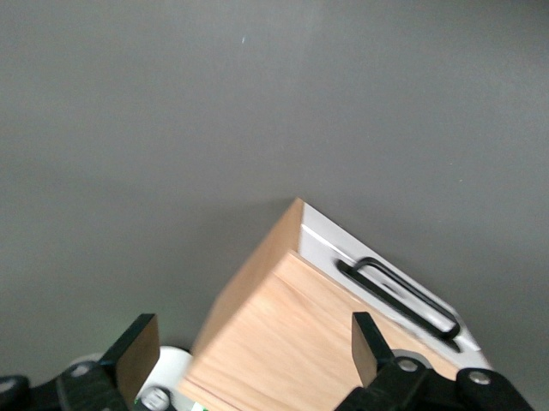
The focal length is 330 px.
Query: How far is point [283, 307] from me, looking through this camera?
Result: Around 0.376 metres
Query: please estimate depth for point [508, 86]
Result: Around 0.471 metres
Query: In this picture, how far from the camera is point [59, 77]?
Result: Around 0.532 metres
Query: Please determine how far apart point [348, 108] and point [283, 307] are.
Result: Around 0.311 metres
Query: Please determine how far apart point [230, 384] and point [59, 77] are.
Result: Around 0.537 metres
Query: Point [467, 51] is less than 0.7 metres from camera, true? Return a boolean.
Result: True
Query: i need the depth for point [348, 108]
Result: Around 0.503 metres
